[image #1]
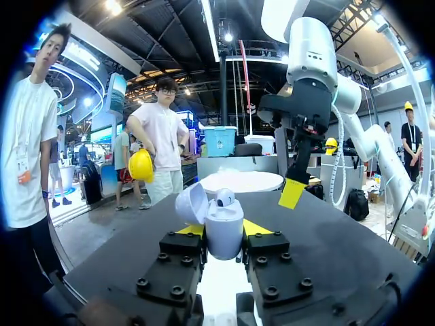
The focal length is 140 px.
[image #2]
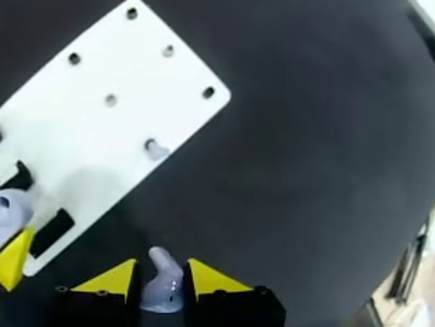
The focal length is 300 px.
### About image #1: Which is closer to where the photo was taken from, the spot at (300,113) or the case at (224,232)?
Going with the case at (224,232).

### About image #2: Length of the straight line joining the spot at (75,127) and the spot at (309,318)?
They're about 13.9 inches apart.

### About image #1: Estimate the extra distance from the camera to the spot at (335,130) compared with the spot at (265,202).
Approximately 138.7 inches.

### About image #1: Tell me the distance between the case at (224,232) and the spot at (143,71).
That's roughly 249.1 inches.

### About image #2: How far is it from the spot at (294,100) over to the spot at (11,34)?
~13.2 inches

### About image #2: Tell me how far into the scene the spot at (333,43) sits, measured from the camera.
Roughly 13.6 inches from the viewpoint.

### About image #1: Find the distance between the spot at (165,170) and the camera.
Close to 37.3 inches.

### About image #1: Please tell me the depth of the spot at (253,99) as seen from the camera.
Somewhere near 215.1 inches.

